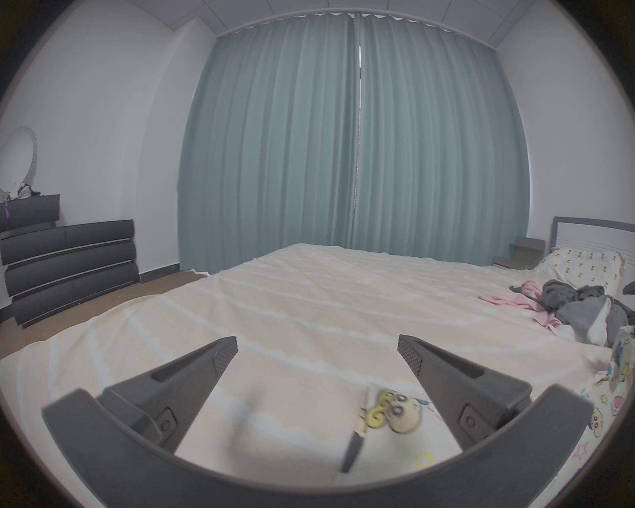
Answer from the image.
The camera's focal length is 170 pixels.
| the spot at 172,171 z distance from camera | 48 inches. |
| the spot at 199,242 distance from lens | 56 inches. |
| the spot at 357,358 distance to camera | 7 inches. |
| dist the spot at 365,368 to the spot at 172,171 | 78 inches. |
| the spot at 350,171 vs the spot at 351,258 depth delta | 15 inches. |
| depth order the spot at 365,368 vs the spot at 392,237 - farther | The spot at 392,237. |
